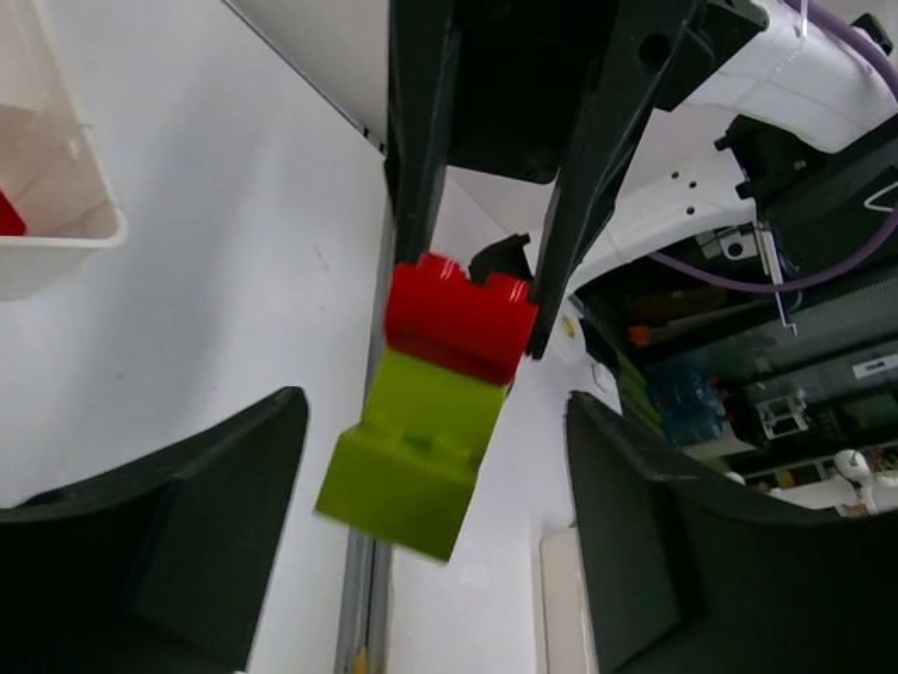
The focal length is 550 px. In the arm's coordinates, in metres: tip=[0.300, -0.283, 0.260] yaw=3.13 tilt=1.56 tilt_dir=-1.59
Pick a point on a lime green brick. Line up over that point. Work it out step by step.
Lime green brick: pixel (414, 457)
Where the gripper would land: (70, 571)
Offset right in the image ≈ -0.014 m, after correcting for the viewing angle (in raw pixels, the point is right of the landing spot)
Offset up in the image ≈ -0.024 m, after correcting for the viewing angle (in raw pixels, the point is above the landing spot)
Image right, in the arm's axes = (cos(yaw), sin(yaw)) = (cos(3.13), sin(3.13)) = (-1.000, 0.012)
Image up, in the arm's axes = (-sin(yaw), cos(yaw)) = (-0.012, -1.000)
Move = offset right · image right + offset up · image up = -0.014 · (-1.000, 0.012) + (-0.024) · (-0.012, -1.000) = (0.014, 0.024) m
Goal = tip + move = (0.300, -0.283) + (0.014, 0.024) = (0.314, -0.259) m
Distance to move = √(0.014² + 0.024²) = 0.028 m
Already lined up (within 0.02 m)? 0.028 ≥ 0.02, so no
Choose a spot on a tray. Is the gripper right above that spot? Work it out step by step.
Tray: pixel (42, 211)
Where the gripper would land: (70, 571)
Offset right in the image ≈ -0.097 m
Offset up in the image ≈ 0.161 m
Image right, in the arm's axes = (cos(yaw), sin(yaw)) = (cos(3.13), sin(3.13)) = (-1.000, 0.012)
Image up, in the arm's axes = (-sin(yaw), cos(yaw)) = (-0.012, -1.000)
Move = offset right · image right + offset up · image up = -0.097 · (-1.000, 0.012) + 0.161 · (-0.012, -1.000) = (0.095, -0.162) m
Goal = tip + move = (0.300, -0.283) + (0.095, -0.162) = (0.395, -0.445) m
Distance to move = √(0.095² + (-0.162)²) = 0.188 m
Lined up (within 0.02 m)? 0.188 ≥ 0.02, so no
